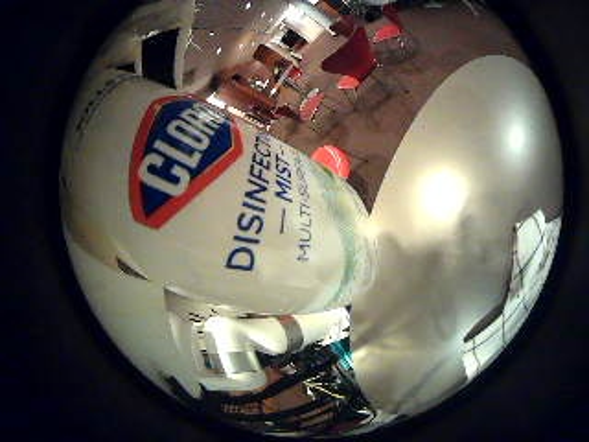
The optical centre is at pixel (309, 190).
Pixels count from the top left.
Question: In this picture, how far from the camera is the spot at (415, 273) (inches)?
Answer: 6.8 inches

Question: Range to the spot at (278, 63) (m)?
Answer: 3.696 metres

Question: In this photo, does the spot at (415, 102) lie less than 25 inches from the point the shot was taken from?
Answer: nope

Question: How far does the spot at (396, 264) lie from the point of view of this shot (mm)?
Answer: 202 millimetres

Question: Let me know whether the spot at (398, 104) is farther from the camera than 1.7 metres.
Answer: nope

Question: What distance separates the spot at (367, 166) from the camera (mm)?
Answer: 1213 millimetres

